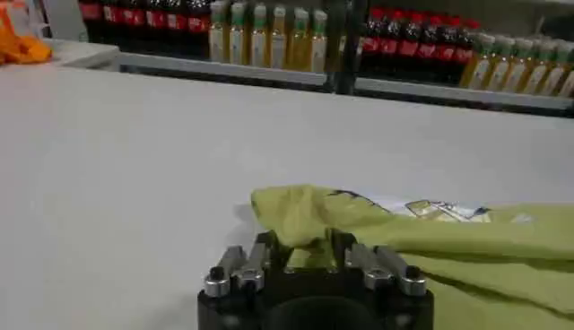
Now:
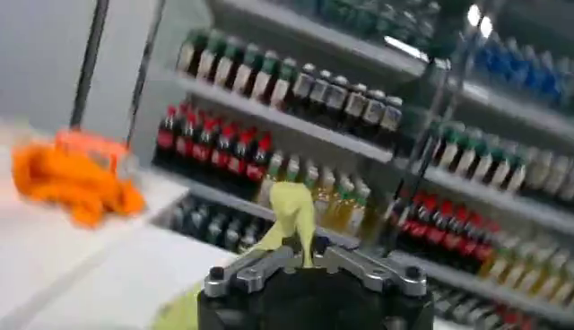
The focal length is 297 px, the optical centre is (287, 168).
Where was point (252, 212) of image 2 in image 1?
[207, 70]
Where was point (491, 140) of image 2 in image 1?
out of view
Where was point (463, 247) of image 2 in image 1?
[441, 55]
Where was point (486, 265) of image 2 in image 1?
[468, 69]
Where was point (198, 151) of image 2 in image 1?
[131, 16]
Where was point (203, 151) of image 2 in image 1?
[135, 15]
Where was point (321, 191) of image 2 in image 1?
[275, 30]
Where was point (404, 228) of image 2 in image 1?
[372, 47]
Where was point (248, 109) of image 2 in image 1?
out of view
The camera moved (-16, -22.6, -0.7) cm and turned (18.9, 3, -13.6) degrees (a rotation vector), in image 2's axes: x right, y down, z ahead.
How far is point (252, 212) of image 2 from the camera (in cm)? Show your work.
In image 1: (207, 70)
Lens distortion: small
With the camera's turn undone = (207, 70) rotated by (-18.9, -3, 13.6) degrees = (208, 153)
Disparity in y = 153 - 212 = -59 px
Pixels from centre = 153 - 168 = -15 px
Depth = (focal length × move down - pixels from centre × move ahead) / disparity = (297 × (-22.6) - (-15) × (-0.7)) / (-59) = (-6712.2 - 10.5) / (-59) = -6722.7 / (-59) = 113.9 cm
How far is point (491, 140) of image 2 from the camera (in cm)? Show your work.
In image 1: out of view, so can't triangulate
Estimated depth ≈ 116.4 cm
